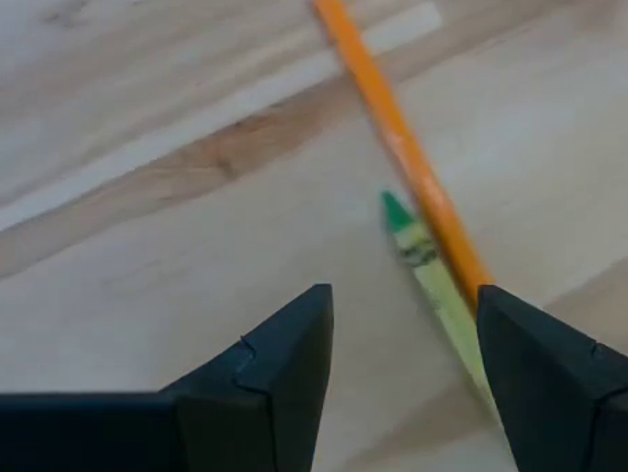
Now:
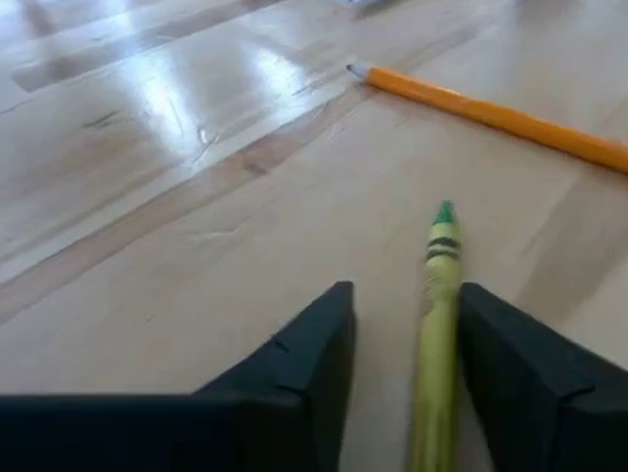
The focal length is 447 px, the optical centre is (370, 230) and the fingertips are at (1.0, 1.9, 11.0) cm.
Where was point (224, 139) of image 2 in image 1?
[199, 110]
